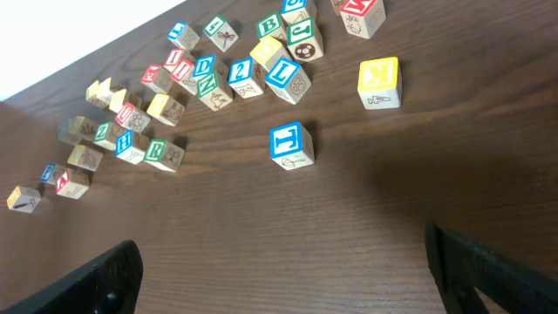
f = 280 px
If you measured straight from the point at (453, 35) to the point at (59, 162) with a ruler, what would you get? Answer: Roughly 608 millimetres.
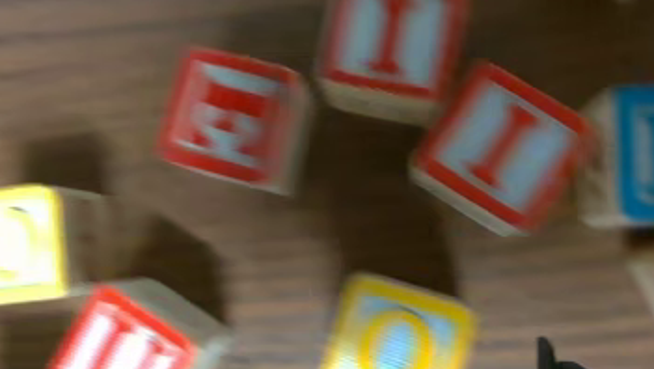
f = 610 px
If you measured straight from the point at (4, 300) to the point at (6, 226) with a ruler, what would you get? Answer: Roughly 20 millimetres.
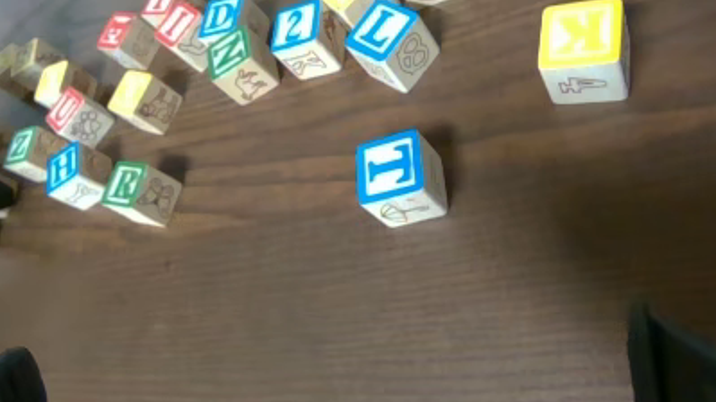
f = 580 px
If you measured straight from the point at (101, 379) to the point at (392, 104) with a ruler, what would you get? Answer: Roughly 224 millimetres.
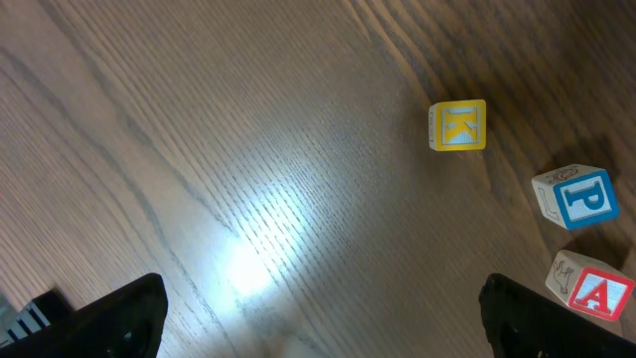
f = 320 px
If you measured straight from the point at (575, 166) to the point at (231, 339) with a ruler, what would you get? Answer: Roughly 305 millimetres.
